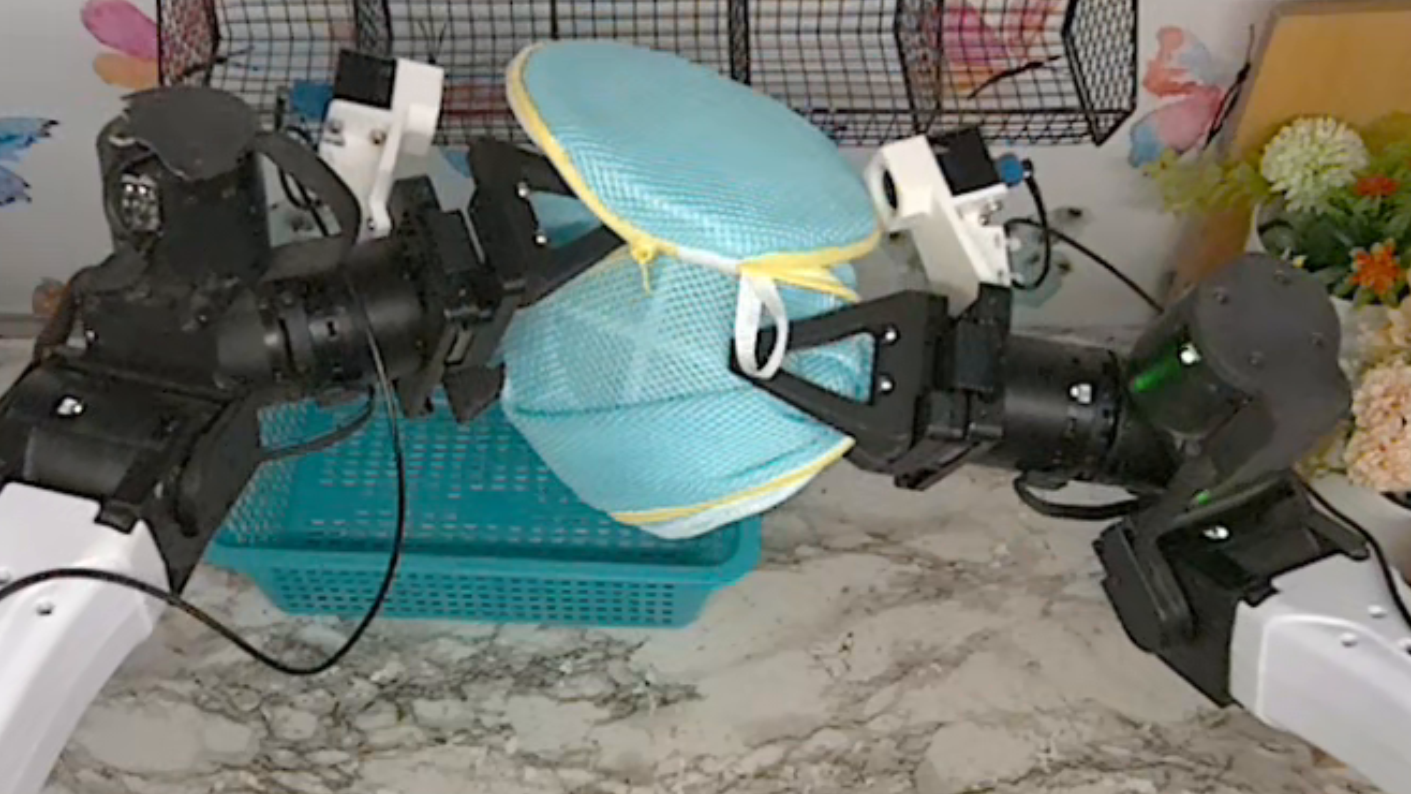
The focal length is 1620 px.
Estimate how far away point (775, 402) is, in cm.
65.6
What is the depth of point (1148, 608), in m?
0.64
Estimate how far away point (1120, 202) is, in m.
1.16
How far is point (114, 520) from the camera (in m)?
0.53
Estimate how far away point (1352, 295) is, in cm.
99.0
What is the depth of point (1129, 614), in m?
0.65
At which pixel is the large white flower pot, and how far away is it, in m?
(1362, 187), 0.998 m
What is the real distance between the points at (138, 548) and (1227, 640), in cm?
40.4
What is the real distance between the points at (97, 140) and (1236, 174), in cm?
76.0
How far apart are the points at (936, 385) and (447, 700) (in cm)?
48.7
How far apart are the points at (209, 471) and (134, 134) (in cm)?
12.1
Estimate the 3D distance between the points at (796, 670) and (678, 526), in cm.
38.7
